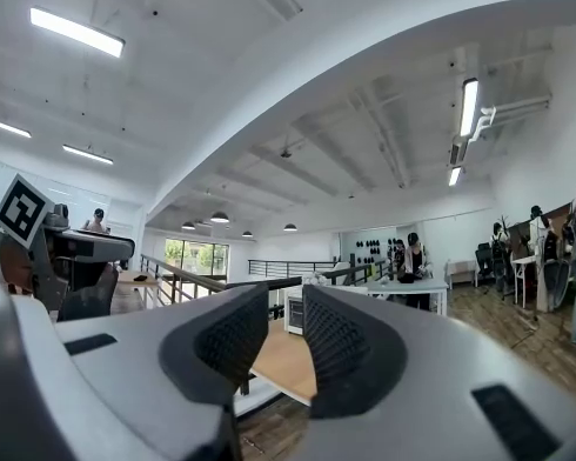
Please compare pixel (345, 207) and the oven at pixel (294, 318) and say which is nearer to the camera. The oven at pixel (294, 318).
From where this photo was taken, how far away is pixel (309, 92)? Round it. 0.9 m.
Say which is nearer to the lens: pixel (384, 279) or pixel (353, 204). Pixel (384, 279).
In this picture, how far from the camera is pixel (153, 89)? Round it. 2.0 m.
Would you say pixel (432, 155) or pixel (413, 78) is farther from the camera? Pixel (432, 155).
